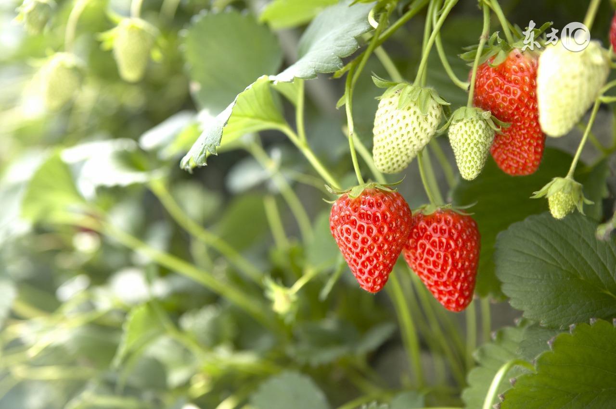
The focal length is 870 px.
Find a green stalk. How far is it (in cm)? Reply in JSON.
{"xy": [350, 124], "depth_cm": 33.4}
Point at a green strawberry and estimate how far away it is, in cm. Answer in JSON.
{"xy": [404, 123], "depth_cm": 32.6}
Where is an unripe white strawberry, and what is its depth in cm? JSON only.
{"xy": [569, 84], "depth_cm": 27.5}
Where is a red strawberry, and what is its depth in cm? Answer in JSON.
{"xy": [512, 110], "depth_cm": 33.4}
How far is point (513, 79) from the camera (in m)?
0.329
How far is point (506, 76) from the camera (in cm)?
33.0
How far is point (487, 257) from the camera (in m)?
0.396
